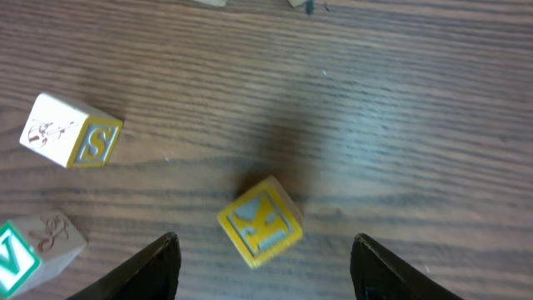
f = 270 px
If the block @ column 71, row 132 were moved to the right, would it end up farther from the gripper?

no

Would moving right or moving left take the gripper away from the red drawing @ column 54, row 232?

right

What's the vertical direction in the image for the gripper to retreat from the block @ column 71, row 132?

down

